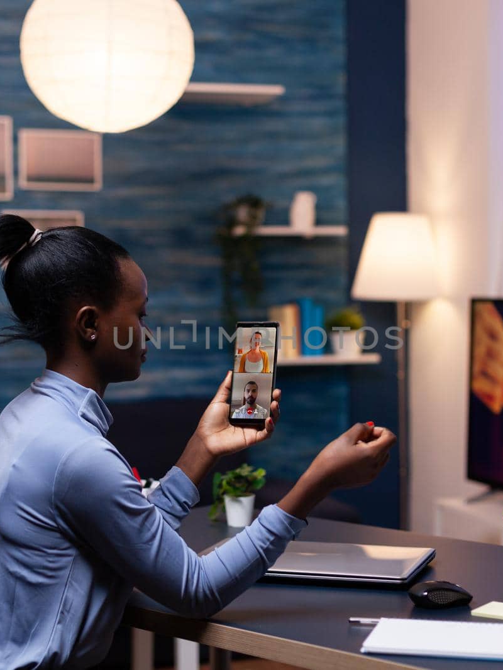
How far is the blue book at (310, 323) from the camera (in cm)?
414.1
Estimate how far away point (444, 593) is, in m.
1.562
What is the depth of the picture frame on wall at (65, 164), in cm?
400.4
